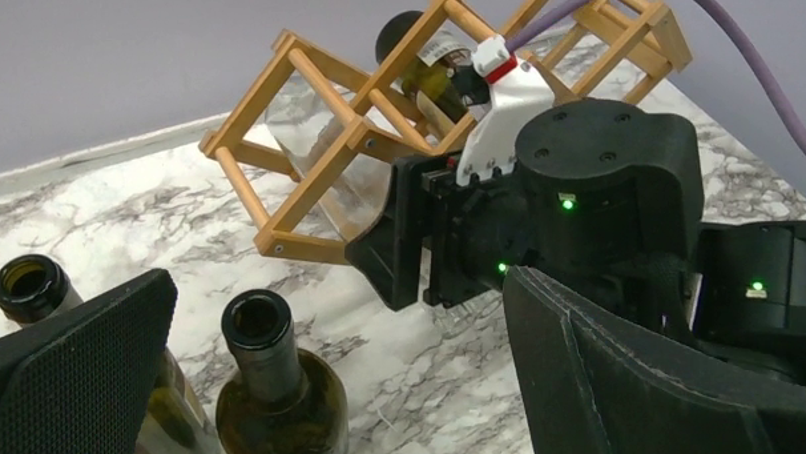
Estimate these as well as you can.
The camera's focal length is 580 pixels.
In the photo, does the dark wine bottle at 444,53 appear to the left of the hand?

nope

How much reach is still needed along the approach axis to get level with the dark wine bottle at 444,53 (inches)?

Roughly 14.4 inches.

